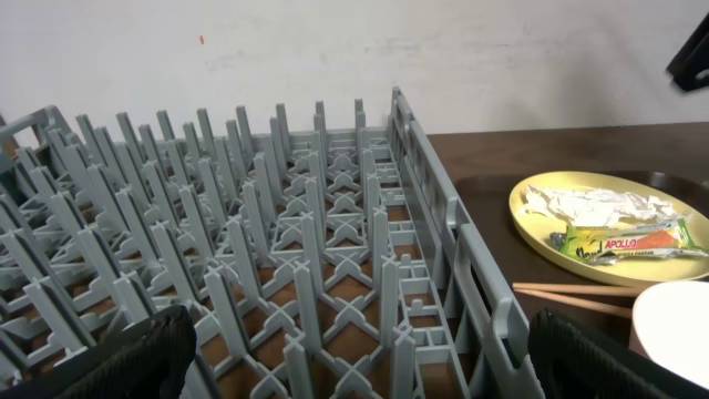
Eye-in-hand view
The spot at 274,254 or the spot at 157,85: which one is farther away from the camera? The spot at 157,85
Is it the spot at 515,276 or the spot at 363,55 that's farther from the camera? The spot at 363,55
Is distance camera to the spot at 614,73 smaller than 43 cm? No
